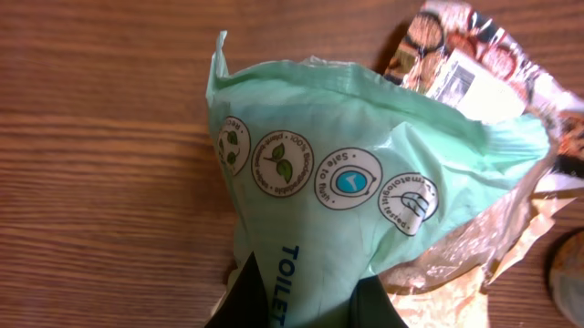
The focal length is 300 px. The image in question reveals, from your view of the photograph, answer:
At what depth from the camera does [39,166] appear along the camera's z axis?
0.179 meters

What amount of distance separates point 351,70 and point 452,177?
44 mm

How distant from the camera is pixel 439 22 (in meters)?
0.161

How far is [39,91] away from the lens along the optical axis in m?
0.179

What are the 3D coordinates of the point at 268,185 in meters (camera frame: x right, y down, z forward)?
(-0.006, 0.005, 0.077)

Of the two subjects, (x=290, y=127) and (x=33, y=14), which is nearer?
(x=290, y=127)

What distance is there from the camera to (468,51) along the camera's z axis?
0.160m

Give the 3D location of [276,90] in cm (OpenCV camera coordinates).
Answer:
(-0.5, -2.2, 8.8)

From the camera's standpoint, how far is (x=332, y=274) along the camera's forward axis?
0.234 ft

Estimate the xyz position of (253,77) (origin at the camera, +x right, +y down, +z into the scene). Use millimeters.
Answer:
(-13, -27, 93)

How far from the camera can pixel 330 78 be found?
0.092 meters

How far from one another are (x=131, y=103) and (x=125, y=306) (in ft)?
0.411

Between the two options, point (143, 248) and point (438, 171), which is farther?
point (143, 248)

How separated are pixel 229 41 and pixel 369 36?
8.8 centimetres

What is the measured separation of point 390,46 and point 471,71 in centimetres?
5.1

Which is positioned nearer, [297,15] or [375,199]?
[375,199]

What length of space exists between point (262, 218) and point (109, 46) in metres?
0.172

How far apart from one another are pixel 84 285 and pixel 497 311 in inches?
10.29

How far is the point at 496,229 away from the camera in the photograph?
0.167 m

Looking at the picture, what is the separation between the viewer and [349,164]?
7.5cm

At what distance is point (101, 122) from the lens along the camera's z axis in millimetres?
181
